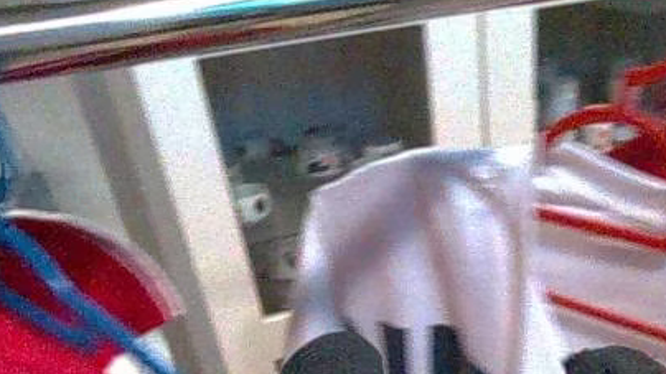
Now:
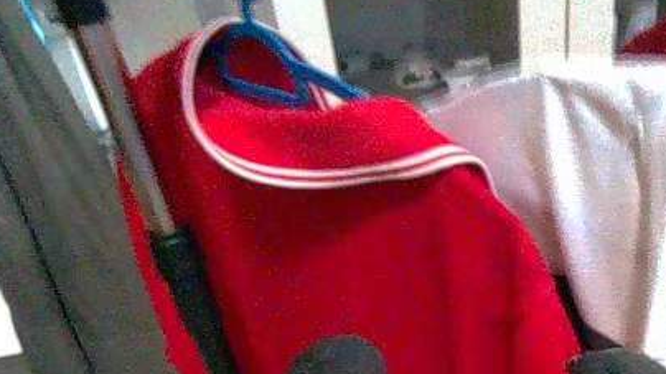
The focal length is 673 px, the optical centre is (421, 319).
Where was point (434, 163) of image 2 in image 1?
out of view
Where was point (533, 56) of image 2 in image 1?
[451, 147]
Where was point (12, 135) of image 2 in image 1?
out of view
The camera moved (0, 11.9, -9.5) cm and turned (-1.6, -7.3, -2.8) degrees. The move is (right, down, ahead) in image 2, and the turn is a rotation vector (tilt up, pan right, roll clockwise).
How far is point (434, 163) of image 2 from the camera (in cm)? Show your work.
Match in image 1: out of view, so can't triangulate
Depth by eye ≈ 32.8 cm
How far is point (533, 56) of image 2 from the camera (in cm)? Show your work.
Match in image 1: (451, 147)
Lens distortion: small
With the camera's turn undone = (451, 147) rotated by (1.6, 7.3, 2.8) degrees = (548, 128)
Disparity in y = 128 - 56 = 72 px
Pixels from centre = 128 - 319 = -191 px
Depth = (focal length × move down - pixels from centre × move ahead) / disparity = (673 × 11.9 - (-191) × (-9.5)) / 72 = (8008.7 - 1814.5) / 72 = 6194.2 / 72 = 86.0 cm
